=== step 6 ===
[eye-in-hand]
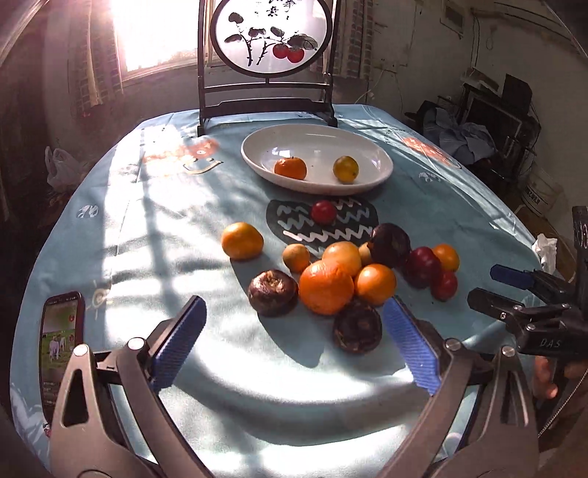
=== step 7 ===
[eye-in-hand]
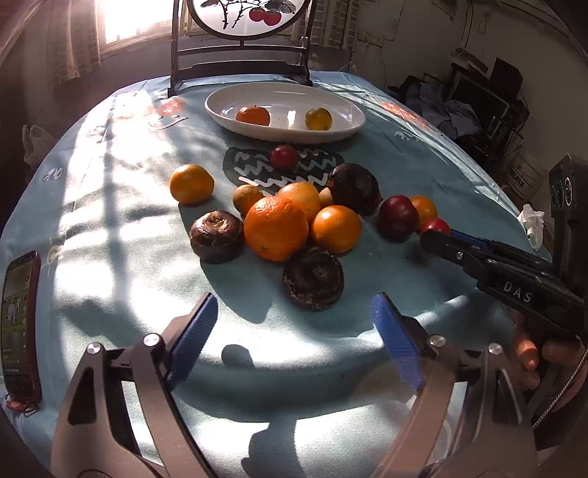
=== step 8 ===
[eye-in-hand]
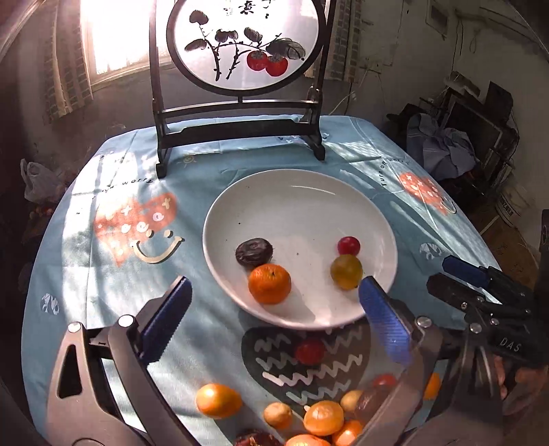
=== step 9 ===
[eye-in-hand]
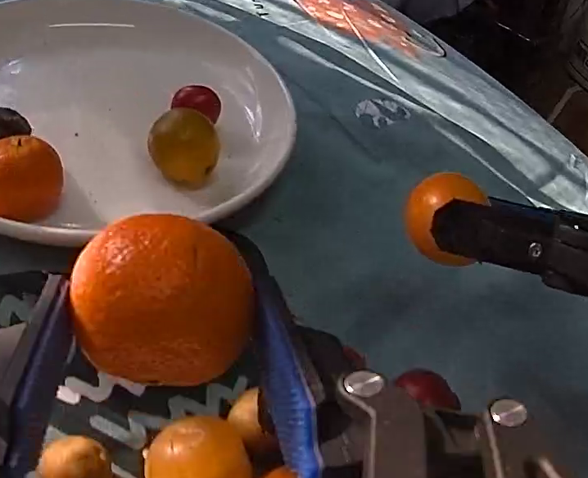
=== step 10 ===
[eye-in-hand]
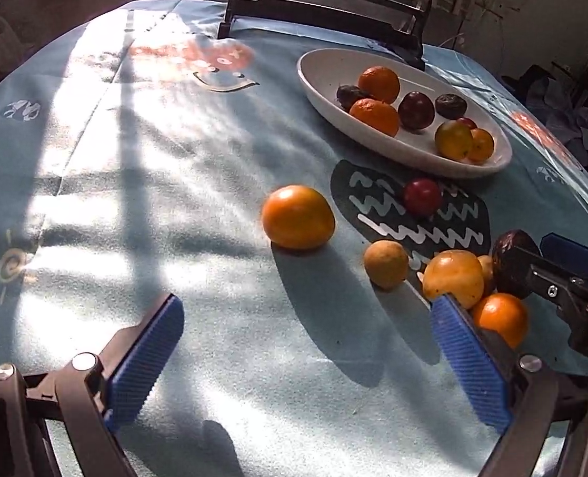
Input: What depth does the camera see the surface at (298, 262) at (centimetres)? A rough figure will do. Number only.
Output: 19
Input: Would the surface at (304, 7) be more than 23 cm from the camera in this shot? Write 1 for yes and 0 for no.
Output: 1
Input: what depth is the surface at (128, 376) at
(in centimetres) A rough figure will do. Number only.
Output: 7
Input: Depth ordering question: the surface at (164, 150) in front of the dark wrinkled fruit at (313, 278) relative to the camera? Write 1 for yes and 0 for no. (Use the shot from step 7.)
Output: 0
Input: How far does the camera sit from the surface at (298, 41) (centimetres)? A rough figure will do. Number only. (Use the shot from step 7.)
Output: 81
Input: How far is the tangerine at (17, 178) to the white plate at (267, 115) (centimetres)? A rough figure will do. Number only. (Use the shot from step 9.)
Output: 17
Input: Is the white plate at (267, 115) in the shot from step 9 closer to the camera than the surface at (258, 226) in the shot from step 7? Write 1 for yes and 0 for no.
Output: 0
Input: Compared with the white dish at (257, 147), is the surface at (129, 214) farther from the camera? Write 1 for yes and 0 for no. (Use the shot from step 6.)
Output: 0
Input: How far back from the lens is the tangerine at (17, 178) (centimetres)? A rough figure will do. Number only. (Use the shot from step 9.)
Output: 20
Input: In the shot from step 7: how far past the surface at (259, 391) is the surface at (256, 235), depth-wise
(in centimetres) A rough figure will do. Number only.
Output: 4
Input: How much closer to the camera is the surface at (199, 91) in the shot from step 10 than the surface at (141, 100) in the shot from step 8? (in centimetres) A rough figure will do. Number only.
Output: 48
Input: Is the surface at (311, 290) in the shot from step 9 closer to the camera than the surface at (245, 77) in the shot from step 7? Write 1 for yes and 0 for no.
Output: 1
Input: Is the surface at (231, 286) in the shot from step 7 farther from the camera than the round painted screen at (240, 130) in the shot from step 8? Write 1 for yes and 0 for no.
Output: 0
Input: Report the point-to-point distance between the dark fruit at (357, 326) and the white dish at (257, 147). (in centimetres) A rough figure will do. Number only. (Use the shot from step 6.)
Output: 34
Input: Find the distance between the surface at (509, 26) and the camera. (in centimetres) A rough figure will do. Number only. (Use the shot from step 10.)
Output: 96
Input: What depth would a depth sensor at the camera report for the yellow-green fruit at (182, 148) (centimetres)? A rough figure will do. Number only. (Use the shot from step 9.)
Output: 25
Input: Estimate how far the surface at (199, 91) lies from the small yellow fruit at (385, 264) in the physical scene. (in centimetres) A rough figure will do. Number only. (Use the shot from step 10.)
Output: 24
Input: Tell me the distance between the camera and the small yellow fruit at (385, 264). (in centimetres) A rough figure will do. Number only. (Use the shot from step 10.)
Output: 17
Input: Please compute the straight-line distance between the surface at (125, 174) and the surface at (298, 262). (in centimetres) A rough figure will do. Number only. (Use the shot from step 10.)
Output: 13
